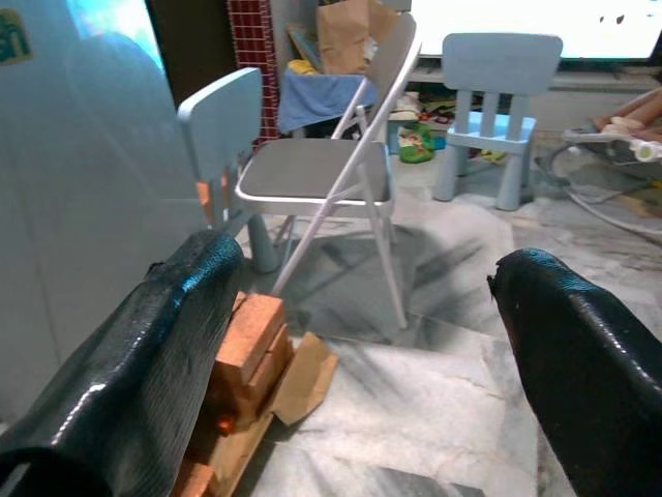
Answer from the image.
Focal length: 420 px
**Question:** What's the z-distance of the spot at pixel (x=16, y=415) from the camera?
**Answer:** 0.441 m

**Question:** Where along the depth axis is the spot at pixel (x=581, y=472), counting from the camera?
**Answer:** 0.075 m

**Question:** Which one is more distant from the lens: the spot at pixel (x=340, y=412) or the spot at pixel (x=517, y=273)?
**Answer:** The spot at pixel (x=340, y=412)

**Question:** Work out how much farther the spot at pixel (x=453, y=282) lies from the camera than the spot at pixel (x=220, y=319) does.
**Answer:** 1.122 m

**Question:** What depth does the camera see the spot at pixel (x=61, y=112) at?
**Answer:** 0.460 m

